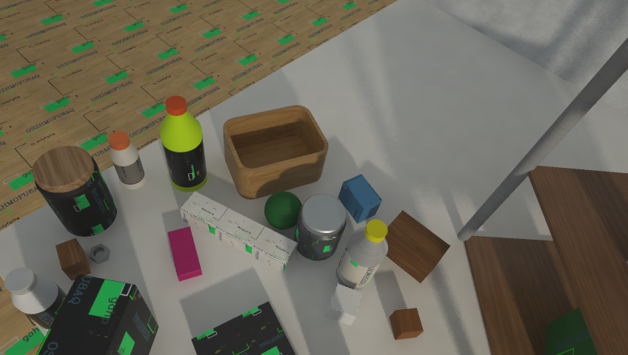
In terms of depth, which comes first from the camera: the bottle at pixel (35, 295) or the ball at pixel (282, 210)?
bottle
In terms of depth, which comes first from the camera: the point at (84, 146) or the block at pixel (406, 324)?
block at pixel (406, 324)
In terms of depth, which comes first from the camera: the point at (350, 313) or the point at (377, 216)?
point at (350, 313)
